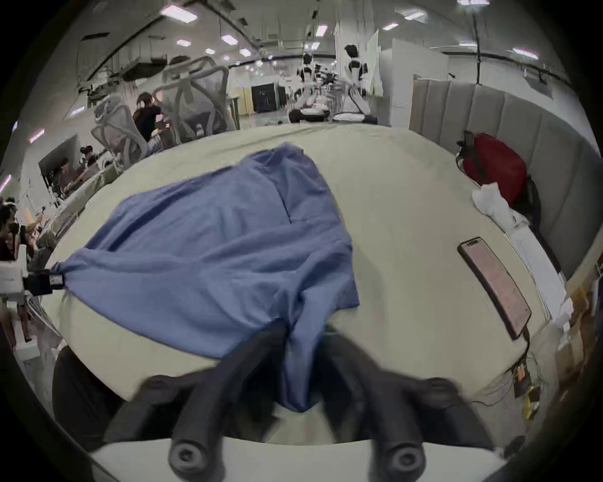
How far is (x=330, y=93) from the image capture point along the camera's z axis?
103.45 inches

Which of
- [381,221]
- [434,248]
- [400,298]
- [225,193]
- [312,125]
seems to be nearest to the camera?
[400,298]

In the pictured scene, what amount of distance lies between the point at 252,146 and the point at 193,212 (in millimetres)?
395

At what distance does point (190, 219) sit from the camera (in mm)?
262

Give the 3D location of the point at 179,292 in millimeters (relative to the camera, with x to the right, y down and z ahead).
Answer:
(-132, 55, 159)

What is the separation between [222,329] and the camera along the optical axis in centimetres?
12.6

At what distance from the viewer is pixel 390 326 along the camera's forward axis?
141 millimetres

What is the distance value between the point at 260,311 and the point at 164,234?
0.232 metres

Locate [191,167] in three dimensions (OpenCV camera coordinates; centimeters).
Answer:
(-36.2, -24.2, 48.2)

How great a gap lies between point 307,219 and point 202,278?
14.9 cm

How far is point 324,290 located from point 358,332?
53 millimetres

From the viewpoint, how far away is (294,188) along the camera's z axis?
0.283 metres

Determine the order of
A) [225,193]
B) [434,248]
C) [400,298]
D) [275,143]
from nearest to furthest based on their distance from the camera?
1. [400,298]
2. [434,248]
3. [225,193]
4. [275,143]

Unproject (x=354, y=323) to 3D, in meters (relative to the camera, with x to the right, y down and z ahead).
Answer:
(0.048, 0.075, 0.147)

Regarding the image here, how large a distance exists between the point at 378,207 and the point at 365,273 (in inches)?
5.35

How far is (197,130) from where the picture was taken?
37.27 inches

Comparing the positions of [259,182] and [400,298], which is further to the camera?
[259,182]

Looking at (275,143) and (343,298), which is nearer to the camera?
(343,298)

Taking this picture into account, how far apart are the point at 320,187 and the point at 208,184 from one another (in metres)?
0.248

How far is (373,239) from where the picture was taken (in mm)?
220

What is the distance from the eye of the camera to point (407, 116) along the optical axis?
208.5 cm

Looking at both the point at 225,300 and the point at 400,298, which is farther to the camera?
the point at 400,298

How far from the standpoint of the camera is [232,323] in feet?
0.417
